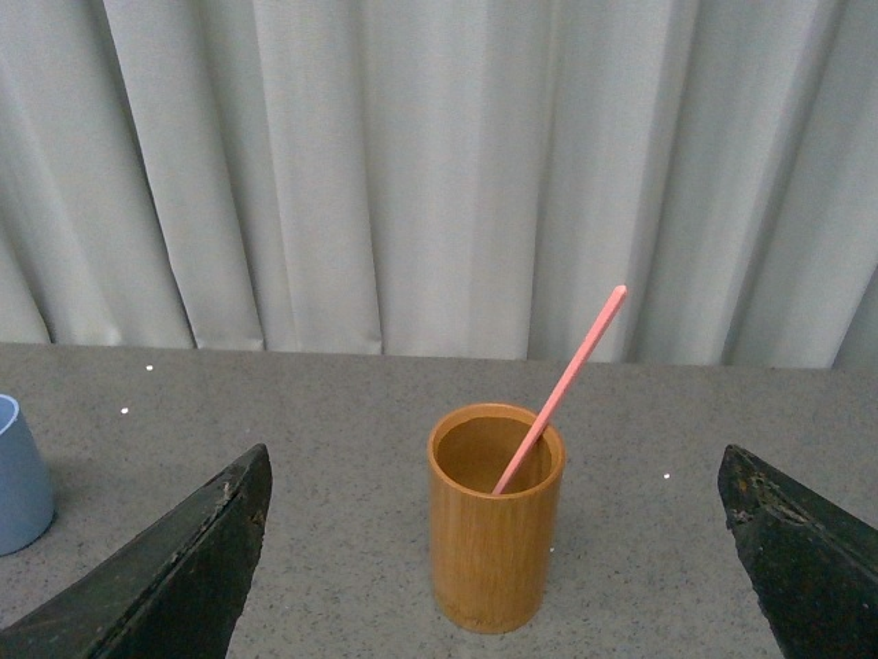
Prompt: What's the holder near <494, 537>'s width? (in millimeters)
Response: 73 millimeters

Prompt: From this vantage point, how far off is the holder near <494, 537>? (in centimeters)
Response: 30.6 centimeters, roughly.

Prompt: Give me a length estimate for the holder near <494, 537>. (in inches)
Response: I'd guess 5.7 inches.

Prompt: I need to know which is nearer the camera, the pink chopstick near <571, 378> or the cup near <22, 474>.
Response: The pink chopstick is closest.

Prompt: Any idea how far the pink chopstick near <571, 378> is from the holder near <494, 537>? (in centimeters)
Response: Looks like 10.1 centimeters.

